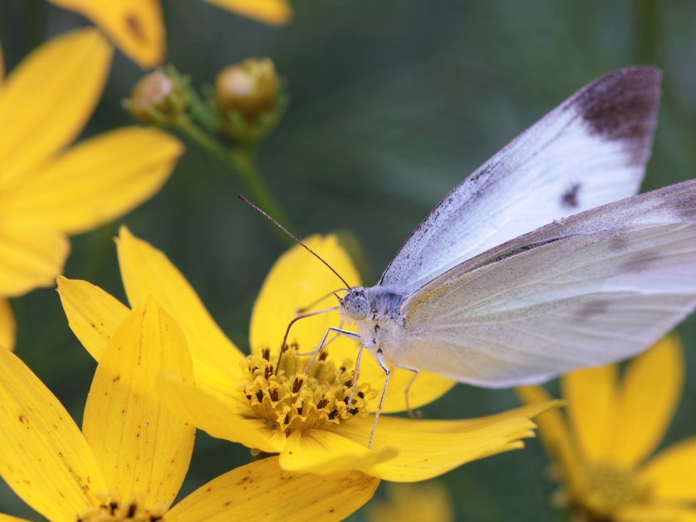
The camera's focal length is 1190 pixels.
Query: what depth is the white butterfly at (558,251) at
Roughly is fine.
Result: 9cm.
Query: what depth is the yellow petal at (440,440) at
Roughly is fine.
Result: 8cm.
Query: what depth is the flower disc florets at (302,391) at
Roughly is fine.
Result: 8cm.
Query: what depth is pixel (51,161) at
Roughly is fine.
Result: 10cm.
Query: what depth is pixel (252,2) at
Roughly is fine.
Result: 10cm.
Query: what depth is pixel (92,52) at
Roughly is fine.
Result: 10cm.
